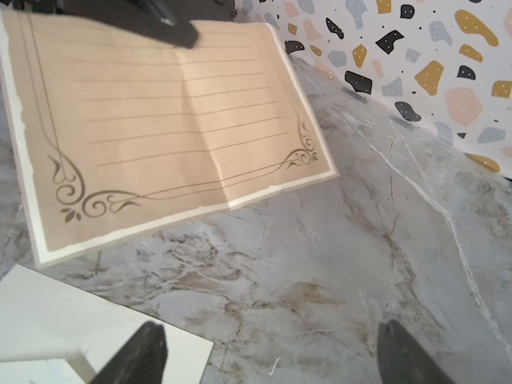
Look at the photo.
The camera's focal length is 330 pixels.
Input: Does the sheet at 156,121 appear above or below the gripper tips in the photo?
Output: above
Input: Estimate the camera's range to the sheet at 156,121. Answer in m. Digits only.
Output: 0.191
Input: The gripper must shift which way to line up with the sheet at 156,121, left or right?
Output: left
